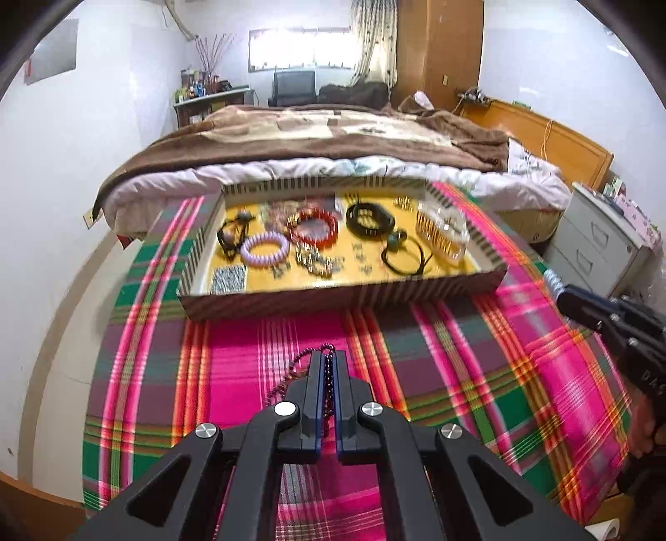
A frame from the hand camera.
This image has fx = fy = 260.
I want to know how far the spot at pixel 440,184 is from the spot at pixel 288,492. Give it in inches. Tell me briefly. My estimate is 21.2 in.
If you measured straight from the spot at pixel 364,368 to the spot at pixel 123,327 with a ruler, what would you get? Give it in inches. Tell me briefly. It comes to 9.4 in.
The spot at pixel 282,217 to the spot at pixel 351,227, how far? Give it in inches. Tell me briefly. Roughly 3.8 in.
